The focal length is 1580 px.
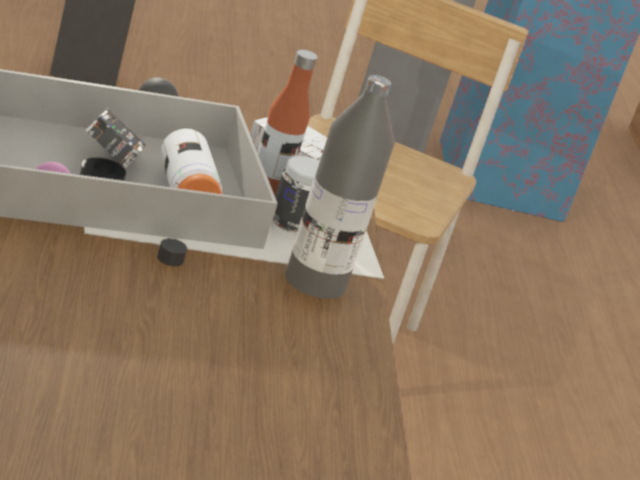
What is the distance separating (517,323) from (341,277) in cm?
217.0

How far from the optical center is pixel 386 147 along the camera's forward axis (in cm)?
205.3

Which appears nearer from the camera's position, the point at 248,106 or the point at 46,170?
the point at 46,170

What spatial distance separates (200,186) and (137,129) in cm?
25.0

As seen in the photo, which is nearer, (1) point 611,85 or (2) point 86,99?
(2) point 86,99

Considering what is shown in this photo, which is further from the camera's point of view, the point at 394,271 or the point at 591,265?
the point at 591,265

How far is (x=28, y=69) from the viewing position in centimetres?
478.2

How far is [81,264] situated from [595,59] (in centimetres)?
285.5

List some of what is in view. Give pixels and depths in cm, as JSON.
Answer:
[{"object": "cylinder", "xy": [172, 252], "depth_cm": 210.4}, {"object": "bottle", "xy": [343, 195], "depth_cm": 207.2}]

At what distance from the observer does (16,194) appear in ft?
6.853

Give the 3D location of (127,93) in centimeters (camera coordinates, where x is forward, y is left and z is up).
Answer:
(237.5, 29.0, 22.0)

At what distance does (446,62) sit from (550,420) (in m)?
0.910

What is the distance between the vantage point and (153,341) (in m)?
1.946

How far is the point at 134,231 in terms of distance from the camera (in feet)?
7.083

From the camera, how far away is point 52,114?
236.6cm

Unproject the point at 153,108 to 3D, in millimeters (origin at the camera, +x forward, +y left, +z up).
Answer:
(2398, 253, 200)

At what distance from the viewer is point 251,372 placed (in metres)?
1.946

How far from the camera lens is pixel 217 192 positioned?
221.9cm
